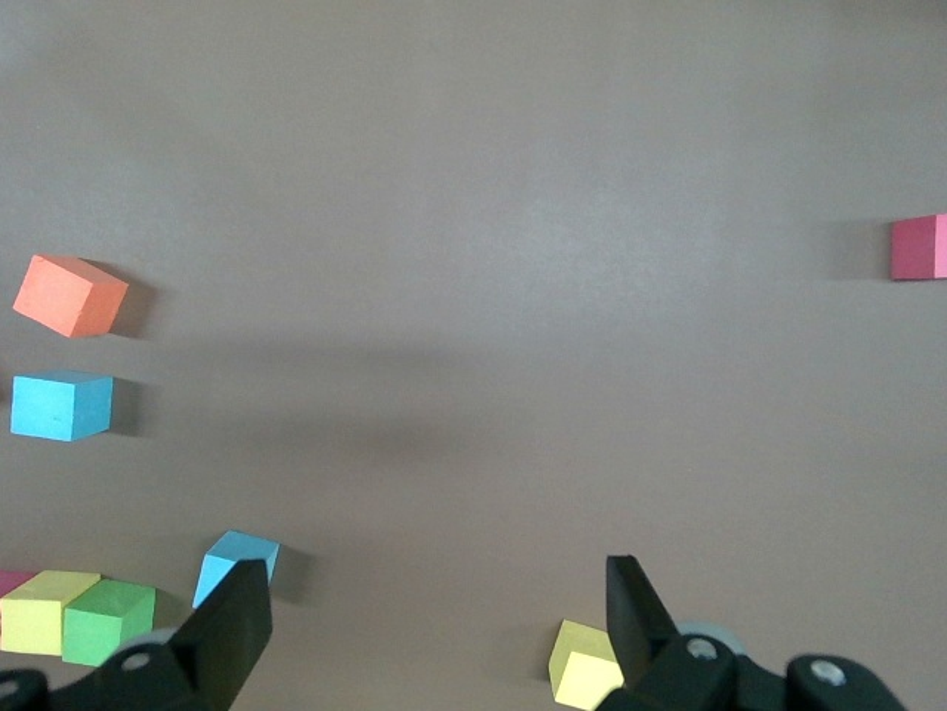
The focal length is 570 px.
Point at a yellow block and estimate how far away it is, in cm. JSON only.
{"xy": [31, 611], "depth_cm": 58.1}
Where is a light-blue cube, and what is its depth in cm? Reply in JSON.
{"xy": [64, 406], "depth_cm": 56.0}
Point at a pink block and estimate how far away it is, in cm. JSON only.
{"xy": [919, 237], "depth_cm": 55.1}
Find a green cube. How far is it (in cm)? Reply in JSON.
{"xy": [113, 611], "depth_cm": 59.4}
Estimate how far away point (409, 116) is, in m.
0.583
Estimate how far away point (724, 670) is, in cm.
9.8
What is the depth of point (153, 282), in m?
0.606
